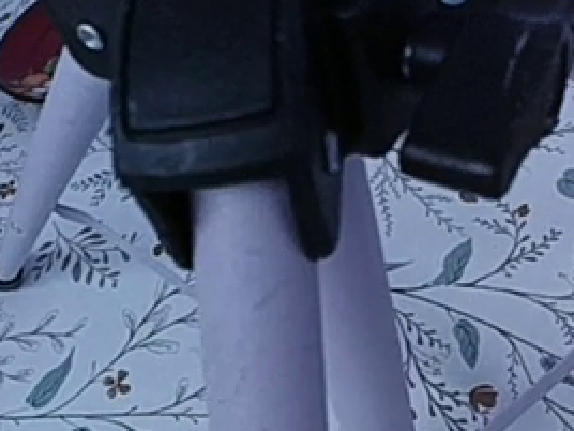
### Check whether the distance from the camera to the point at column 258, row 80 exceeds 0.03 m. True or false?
true

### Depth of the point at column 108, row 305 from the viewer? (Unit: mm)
Close to 349 mm.

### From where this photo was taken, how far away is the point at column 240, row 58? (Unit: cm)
6.2 cm, roughly.

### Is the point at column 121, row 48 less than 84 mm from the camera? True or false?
true

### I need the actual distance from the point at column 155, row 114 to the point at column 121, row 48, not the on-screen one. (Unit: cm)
Straight line: 0.9 cm.

